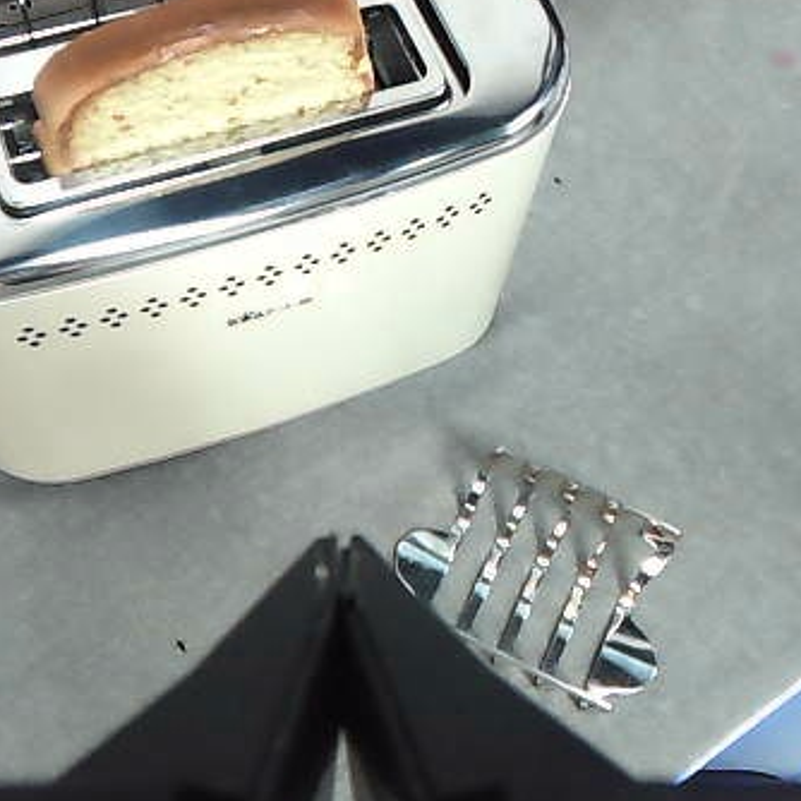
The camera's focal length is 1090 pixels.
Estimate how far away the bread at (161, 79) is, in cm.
32.1
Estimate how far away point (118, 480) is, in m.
0.481
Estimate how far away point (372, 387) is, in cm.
48.0
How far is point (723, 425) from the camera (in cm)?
50.6
